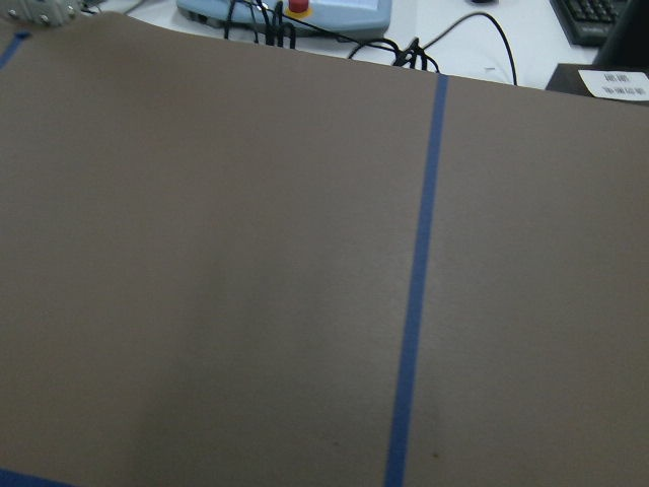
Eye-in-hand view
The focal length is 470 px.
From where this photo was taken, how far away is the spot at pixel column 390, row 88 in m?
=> 0.433 m
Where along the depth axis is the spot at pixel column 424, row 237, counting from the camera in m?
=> 0.339 m
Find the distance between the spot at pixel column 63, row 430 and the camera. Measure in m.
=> 0.254 m
